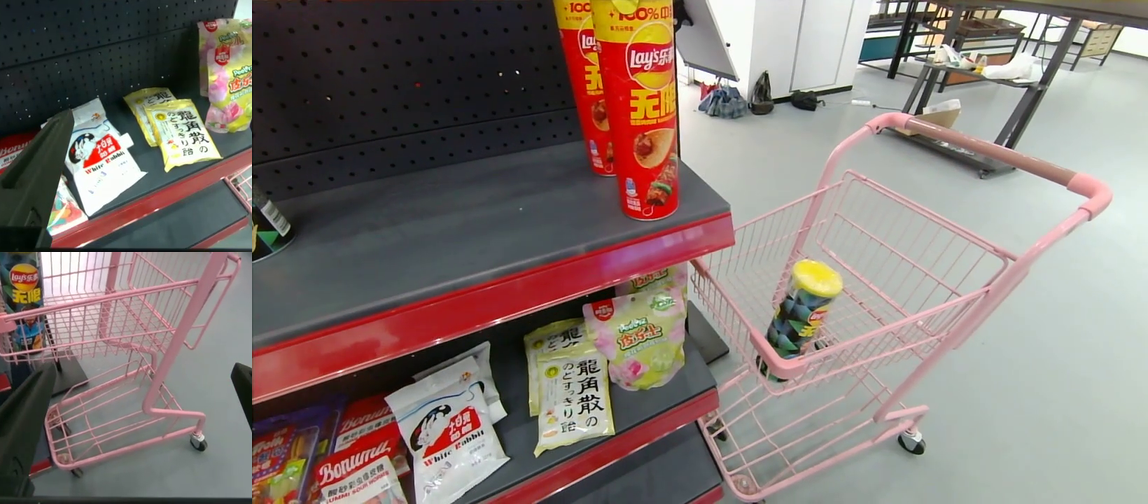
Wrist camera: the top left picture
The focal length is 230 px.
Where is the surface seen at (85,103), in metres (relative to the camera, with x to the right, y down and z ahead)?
(-0.103, -0.059, 0.614)

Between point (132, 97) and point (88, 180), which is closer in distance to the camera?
point (88, 180)

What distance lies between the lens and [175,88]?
0.661 meters

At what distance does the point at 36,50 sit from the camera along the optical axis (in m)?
0.484

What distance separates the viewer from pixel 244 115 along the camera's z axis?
51.9cm

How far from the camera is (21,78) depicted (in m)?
0.510

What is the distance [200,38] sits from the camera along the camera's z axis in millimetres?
562

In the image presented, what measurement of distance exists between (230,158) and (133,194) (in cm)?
23.7

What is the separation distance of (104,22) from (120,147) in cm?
26.9

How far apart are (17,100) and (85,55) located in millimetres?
181

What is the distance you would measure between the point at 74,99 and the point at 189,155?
1.032 ft

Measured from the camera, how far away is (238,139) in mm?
535

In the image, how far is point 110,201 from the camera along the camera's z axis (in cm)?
44.2

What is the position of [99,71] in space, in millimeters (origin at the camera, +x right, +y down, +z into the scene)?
(-62, -133, 568)

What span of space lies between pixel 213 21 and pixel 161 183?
42.5cm

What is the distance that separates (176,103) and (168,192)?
0.771ft

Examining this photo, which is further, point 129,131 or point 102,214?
point 129,131

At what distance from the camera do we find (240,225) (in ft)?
2.635

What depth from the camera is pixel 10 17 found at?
0.432 meters

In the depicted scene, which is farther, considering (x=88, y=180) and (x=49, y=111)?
(x=49, y=111)

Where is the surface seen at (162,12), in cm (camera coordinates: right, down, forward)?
(8.6, -26.3, 52.8)
